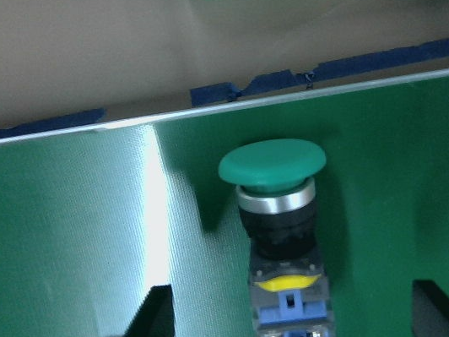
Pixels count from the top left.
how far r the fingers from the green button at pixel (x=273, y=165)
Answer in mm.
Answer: 53 millimetres
